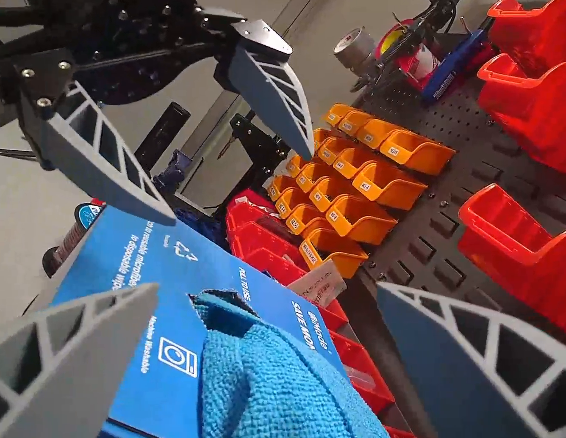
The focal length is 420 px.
Can you tell how far the spot at pixel 291,134 is from the camera? I need it in cm. Roughly is fine. Write numbers in words.
Answer: Twenty-one centimetres.
Of the spot at pixel 167,235 and the spot at pixel 2,347, which lies nearer to the camera?
Answer: The spot at pixel 2,347.
Is the spot at pixel 511,298 nearer the camera than the spot at pixel 535,256, or is it the reverse?
Answer: The spot at pixel 535,256.
Checking: how far is the spot at pixel 535,256 from the spot at pixel 364,261? I need it in cm. Roughly is fine. Write numbers in words.
Answer: Forty-one centimetres.
Tell me the distance from the camera to the spot at pixel 220,133. I need it in cm. Roughly is fine. Write numbers in words.
Answer: Two hundred fifty-six centimetres.
From this vantage point, how far off is the spot at pixel 364,261? I need it in cm. Roughly is fine. Write numbers in words.
Answer: Seventy-two centimetres.
